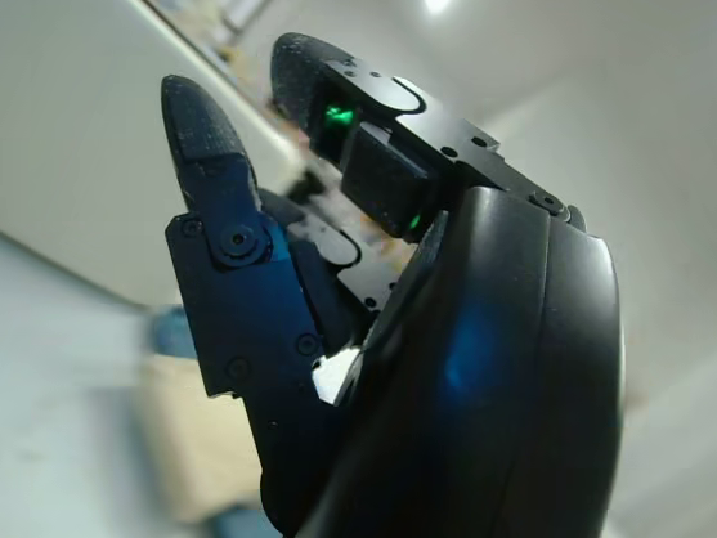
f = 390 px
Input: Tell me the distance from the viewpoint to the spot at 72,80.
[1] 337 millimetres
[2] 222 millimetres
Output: [2]
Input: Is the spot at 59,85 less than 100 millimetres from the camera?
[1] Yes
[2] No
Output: [2]
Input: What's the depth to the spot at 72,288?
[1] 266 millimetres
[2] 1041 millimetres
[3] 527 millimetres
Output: [1]
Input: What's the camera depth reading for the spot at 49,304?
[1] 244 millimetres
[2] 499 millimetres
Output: [1]
